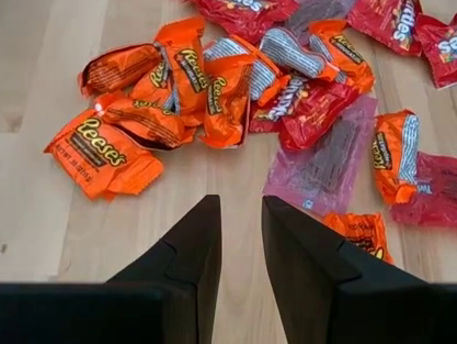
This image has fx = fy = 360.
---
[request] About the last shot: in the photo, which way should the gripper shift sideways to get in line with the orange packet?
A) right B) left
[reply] B
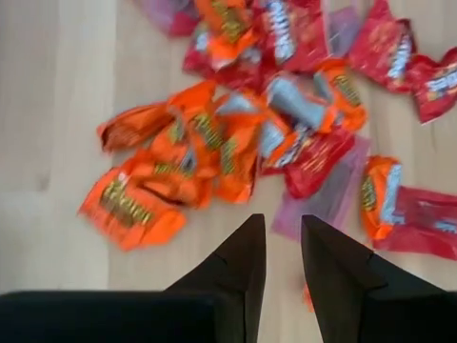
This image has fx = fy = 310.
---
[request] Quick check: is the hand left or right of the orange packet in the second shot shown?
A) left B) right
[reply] A
